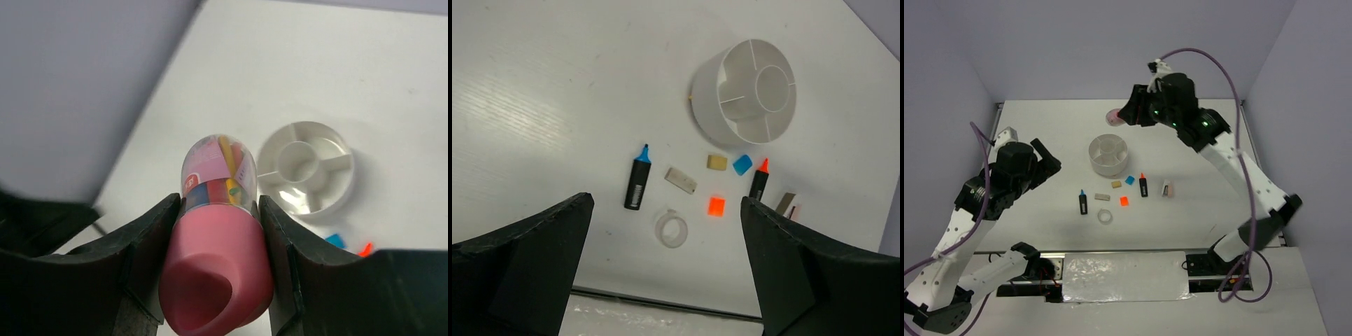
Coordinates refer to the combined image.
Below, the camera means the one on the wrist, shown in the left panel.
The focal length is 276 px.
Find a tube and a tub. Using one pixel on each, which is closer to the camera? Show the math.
Tube: at (220, 246), depth ~ 9.5 cm
Tub: at (308, 197), depth ~ 43.1 cm
Depths: 9.5 < 43.1
Closer to the camera: tube
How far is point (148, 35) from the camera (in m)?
0.740
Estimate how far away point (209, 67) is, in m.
0.666
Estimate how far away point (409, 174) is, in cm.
42.4
